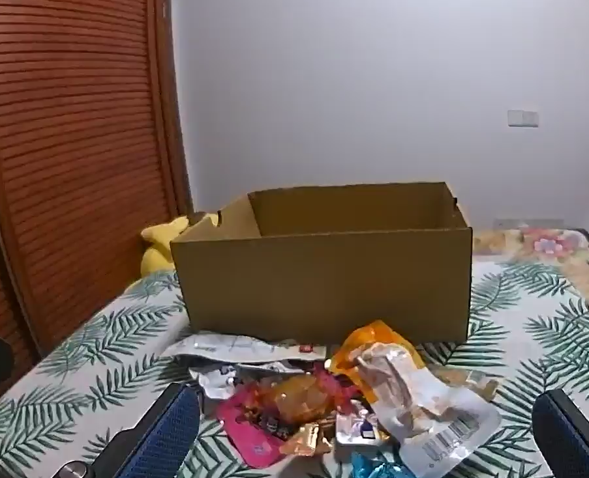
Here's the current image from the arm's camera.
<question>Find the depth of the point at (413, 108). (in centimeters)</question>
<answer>200.1 centimeters.</answer>
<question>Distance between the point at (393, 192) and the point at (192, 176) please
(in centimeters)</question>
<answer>211.7 centimeters.</answer>
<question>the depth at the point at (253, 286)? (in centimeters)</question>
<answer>40.9 centimeters.</answer>
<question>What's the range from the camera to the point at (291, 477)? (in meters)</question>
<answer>0.251 meters.</answer>
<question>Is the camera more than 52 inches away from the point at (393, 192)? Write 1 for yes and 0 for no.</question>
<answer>0</answer>
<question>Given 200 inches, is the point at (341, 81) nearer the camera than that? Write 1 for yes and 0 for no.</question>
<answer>1</answer>
